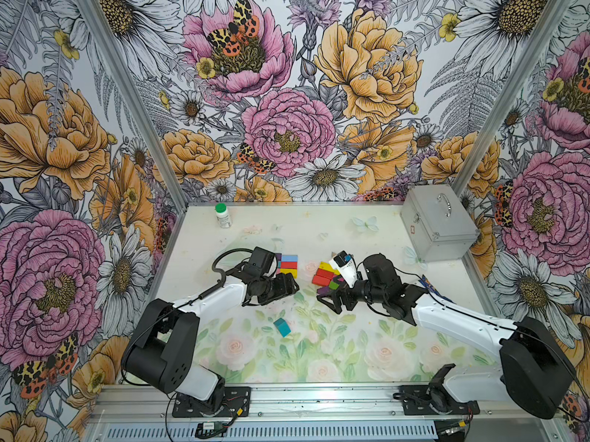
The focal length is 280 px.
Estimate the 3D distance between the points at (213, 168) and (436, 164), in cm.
90.4
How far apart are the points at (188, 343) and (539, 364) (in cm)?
57.5
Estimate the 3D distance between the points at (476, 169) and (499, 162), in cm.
12.9
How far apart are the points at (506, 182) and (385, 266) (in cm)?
61.5
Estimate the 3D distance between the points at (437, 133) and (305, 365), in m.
0.91
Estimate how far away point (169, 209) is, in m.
1.18
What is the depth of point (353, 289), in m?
0.73
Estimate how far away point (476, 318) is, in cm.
50.7
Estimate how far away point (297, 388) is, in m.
0.79
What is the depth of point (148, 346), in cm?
45.7
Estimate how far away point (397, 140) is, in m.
1.04
